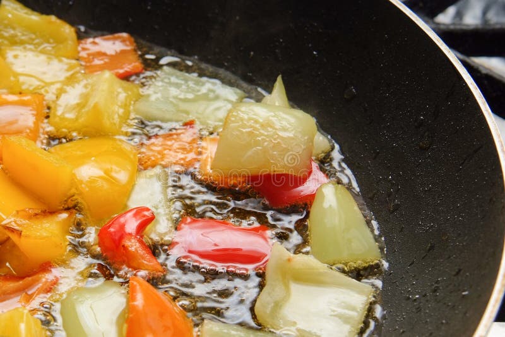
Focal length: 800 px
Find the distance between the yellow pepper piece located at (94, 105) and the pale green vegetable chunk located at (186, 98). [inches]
1.6
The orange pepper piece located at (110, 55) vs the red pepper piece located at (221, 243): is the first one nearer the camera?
No
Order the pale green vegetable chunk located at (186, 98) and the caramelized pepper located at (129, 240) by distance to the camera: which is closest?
caramelized pepper
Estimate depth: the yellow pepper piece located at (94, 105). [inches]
12.1
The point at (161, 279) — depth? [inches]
10.7
